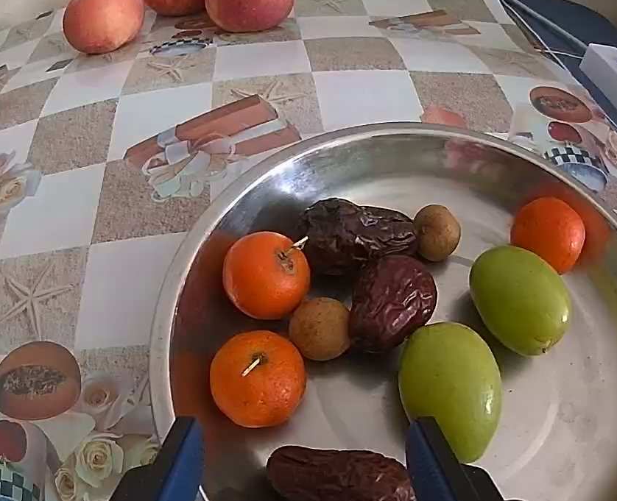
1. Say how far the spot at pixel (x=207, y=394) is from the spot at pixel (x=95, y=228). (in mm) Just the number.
126
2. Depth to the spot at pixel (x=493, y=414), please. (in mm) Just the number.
147
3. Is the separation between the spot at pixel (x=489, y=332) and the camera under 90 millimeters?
no
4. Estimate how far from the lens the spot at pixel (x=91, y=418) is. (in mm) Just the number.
172
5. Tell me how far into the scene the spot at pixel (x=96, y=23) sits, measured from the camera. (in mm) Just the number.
317
